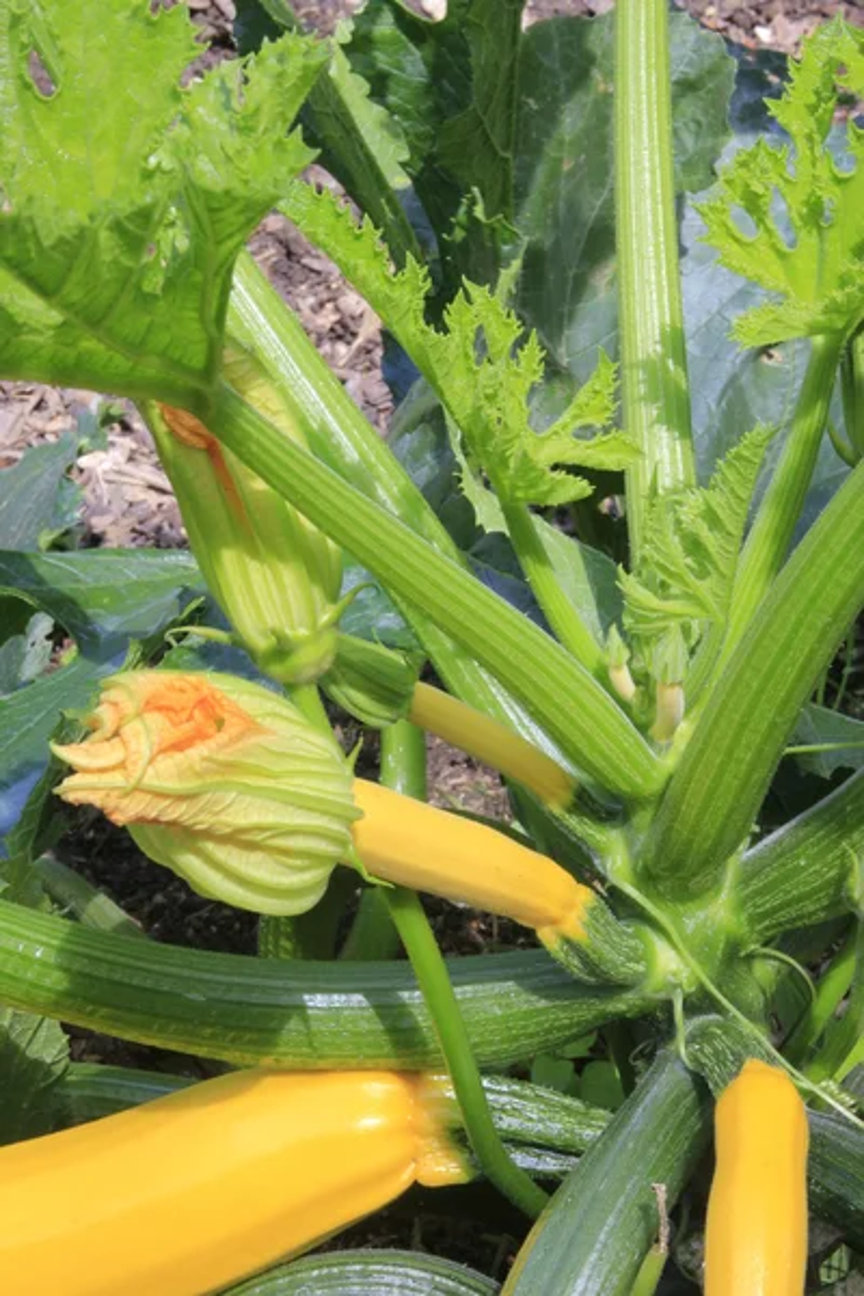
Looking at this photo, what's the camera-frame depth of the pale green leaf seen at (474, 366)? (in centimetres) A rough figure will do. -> 68
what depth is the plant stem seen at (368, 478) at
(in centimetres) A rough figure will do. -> 77
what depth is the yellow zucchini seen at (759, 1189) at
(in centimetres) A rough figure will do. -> 66
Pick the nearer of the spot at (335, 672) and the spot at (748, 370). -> spot at (335, 672)
